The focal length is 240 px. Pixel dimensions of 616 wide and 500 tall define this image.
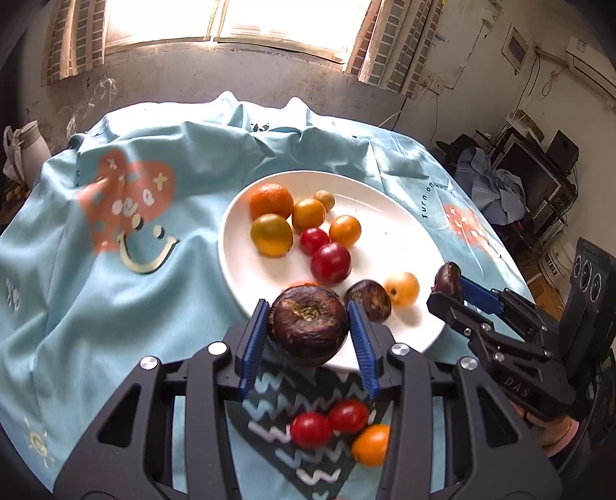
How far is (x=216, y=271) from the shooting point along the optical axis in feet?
0.645

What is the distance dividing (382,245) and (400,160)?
0.210 meters

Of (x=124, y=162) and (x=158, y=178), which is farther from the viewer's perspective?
(x=158, y=178)

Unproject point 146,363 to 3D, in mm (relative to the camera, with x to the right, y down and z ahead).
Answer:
(-54, 40, 58)

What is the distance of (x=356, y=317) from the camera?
0.101 meters

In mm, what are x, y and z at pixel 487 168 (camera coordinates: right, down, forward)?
(955, -400, 945)

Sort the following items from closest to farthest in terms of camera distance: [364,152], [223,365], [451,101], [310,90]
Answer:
[223,365] → [364,152] → [310,90] → [451,101]

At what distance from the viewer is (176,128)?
240 mm

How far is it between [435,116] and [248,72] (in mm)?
982

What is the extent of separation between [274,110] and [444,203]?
41.5 centimetres

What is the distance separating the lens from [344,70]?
2.400ft

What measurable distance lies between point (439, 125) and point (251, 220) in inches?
52.16

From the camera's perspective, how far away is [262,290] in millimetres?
204

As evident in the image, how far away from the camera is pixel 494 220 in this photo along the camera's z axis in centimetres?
79.2

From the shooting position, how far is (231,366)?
0.224 feet

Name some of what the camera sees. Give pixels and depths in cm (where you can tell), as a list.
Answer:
- orange (372, 444)
- white plate (416, 239): 29.5 cm
- light blue printed tablecloth (116, 269): 16.4 cm
- dark wrinkled purple fruit (308, 327): 10.5 cm

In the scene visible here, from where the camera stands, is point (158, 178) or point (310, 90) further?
point (310, 90)

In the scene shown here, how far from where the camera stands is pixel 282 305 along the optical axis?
0.111 meters
